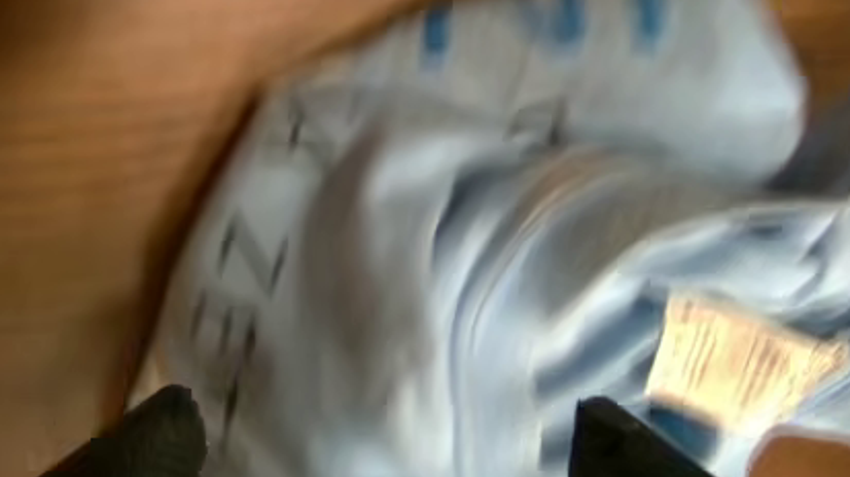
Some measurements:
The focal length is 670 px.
How far do the fingertips need to slide left or right to match up with the blue cloth @ (x=511, y=225) (cm)?
Answer:
2.7 cm to the right.
how much further forward from the fingertips to the blue cloth @ (x=511, y=225)
Answer in cm.
Answer:
5.6 cm.
